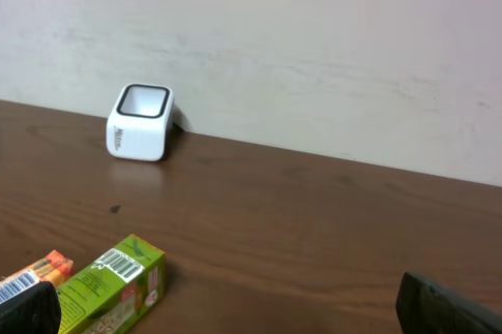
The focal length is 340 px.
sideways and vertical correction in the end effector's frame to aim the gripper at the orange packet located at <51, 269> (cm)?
You'd move 12.4 cm left and 8.5 cm down.
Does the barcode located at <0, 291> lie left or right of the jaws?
Left, no doubt.
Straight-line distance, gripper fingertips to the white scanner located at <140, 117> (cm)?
Around 42.8 cm, I'd say.
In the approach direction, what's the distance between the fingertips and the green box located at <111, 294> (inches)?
3.9 in along the approach axis.
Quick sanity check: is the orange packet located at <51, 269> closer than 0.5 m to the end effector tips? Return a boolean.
True
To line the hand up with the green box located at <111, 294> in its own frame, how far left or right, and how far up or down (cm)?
It's 7.3 cm left and 8.7 cm down.
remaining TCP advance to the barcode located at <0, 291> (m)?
0.098 m from the fingertips.
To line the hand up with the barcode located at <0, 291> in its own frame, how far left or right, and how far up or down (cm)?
Move the gripper 14.6 cm left and 8.4 cm down.
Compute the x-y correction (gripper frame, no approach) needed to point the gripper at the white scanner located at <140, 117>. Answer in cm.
Shift 12.0 cm left and 4.1 cm down.
